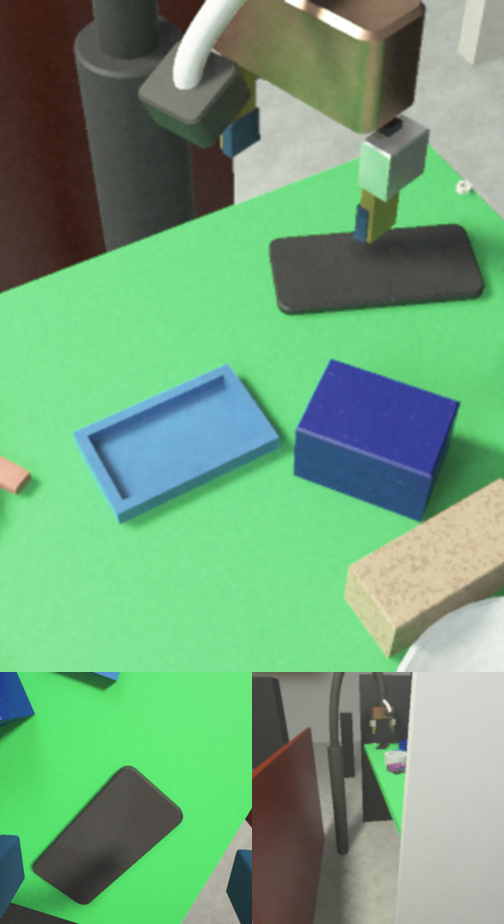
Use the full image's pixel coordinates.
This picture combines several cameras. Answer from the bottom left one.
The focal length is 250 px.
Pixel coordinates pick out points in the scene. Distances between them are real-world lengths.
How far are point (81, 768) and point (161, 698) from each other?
3.22 inches

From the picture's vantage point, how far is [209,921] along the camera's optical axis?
1.264 meters

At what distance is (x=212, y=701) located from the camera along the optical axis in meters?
0.180

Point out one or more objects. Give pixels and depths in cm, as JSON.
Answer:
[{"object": "phone", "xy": [108, 836], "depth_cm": 21.8}]

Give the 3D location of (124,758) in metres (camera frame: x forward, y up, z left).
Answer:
(0.200, 0.032, 0.001)

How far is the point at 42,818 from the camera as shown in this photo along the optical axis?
225 mm

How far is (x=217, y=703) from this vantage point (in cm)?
18.1

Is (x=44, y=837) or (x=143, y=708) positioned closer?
(x=143, y=708)

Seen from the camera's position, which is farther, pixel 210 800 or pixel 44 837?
pixel 44 837

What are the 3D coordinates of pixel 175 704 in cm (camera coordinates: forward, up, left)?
(18.2, 6.8, -3.6)

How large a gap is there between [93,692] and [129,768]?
0.061m

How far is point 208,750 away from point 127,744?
0.063m

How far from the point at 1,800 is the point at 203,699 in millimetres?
184

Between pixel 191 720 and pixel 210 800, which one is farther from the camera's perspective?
pixel 210 800

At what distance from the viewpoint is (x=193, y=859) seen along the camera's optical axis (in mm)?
231

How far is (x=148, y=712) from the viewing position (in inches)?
7.32

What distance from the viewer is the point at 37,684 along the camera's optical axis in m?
0.184

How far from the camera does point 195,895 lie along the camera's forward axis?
9.72 inches
